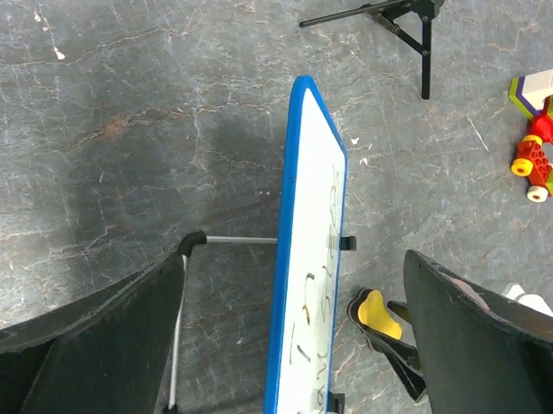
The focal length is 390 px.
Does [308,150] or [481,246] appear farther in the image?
[481,246]

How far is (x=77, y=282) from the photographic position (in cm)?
27.3

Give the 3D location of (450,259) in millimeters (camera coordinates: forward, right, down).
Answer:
(491, 226, 68)

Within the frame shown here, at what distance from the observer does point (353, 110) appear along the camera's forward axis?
401mm

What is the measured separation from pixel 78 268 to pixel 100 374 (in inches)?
8.25

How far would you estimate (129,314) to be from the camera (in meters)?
0.102

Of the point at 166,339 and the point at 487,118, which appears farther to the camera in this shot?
the point at 487,118

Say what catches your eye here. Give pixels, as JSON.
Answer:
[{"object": "wire stand", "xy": [174, 369]}]

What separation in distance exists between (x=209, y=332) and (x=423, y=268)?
240mm

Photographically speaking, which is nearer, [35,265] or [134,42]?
[35,265]

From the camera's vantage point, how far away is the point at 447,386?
0.102 meters

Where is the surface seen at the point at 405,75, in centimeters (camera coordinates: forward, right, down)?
(44.2, 14.9, -15.2)

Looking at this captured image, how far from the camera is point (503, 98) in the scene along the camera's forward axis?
0.553 meters

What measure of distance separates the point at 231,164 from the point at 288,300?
181 millimetres

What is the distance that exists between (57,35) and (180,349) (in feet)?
0.793

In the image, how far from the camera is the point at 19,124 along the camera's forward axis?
0.836 ft

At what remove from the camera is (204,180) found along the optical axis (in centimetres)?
31.9

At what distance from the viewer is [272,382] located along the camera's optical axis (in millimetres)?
165
